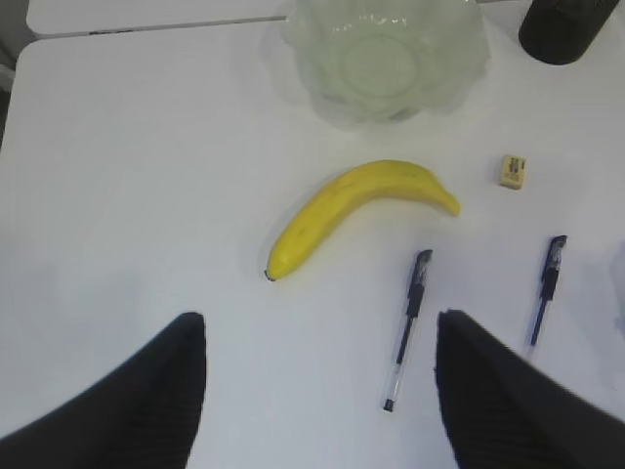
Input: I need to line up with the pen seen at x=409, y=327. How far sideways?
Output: right 8.3 cm
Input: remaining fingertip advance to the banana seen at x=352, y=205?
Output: 33.4 cm
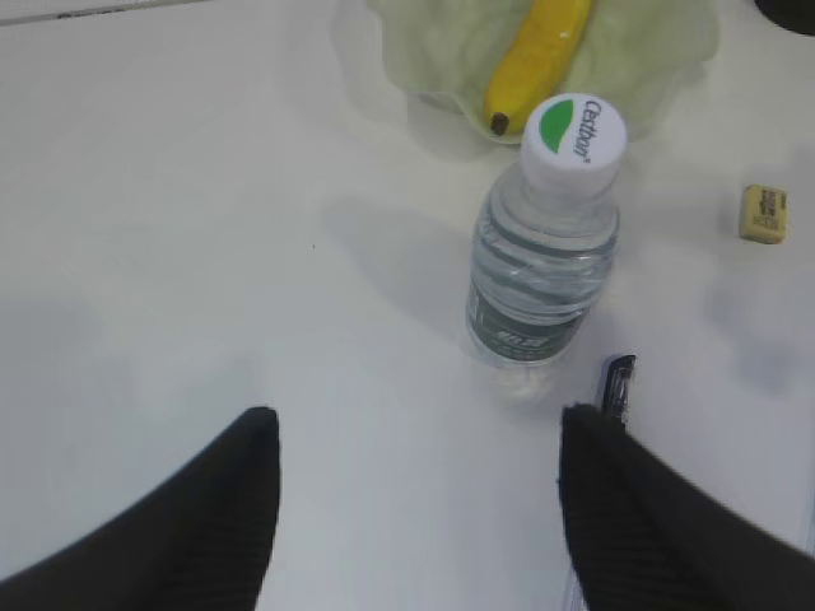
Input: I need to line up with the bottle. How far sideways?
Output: right 4.8 cm
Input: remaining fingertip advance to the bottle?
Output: 12.0 cm
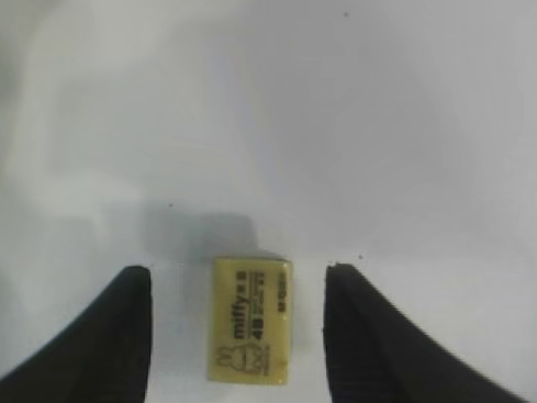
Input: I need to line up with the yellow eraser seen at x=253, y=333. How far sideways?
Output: right 0.4 cm
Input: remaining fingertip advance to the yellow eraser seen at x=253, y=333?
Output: 1.6 cm
